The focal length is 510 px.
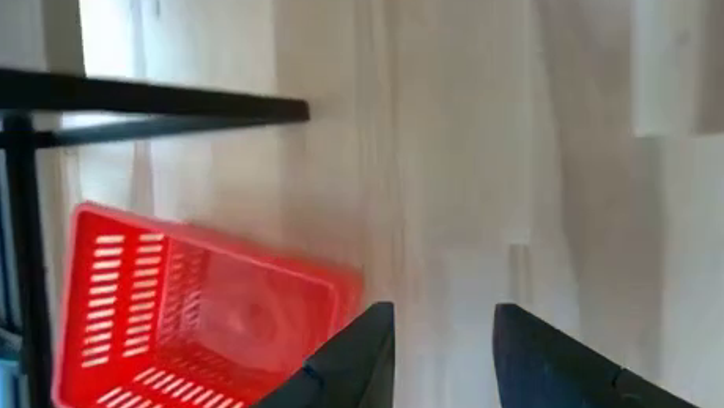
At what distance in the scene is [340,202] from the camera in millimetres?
275

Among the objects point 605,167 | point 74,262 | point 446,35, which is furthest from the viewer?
point 74,262

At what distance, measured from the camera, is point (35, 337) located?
34.5 centimetres

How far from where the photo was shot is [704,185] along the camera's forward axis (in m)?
0.210

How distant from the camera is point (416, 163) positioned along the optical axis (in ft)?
0.850

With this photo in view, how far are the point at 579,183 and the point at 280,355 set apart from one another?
0.612ft

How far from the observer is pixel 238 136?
0.299m

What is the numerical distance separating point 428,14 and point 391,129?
58 mm

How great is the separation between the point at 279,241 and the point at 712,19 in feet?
0.766

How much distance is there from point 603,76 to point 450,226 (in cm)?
9.8

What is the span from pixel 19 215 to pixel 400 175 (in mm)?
259

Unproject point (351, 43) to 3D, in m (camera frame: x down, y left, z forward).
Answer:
(-0.083, 0.005, 0.271)

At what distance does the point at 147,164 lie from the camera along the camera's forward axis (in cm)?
32.4

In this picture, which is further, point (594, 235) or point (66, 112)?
point (594, 235)

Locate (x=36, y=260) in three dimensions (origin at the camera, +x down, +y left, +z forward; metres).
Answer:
(0.038, 0.215, 0.354)

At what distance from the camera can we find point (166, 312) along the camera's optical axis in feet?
1.039

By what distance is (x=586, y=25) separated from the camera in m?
0.227

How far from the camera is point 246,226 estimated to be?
0.979 ft

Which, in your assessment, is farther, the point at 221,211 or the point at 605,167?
the point at 221,211

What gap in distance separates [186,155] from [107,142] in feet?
0.196

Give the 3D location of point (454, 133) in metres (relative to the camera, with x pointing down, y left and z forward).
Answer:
(-0.035, -0.046, 0.251)

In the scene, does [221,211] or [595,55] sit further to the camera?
[221,211]

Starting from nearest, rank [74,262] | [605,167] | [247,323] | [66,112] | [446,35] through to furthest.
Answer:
1. [66,112]
2. [605,167]
3. [446,35]
4. [74,262]
5. [247,323]
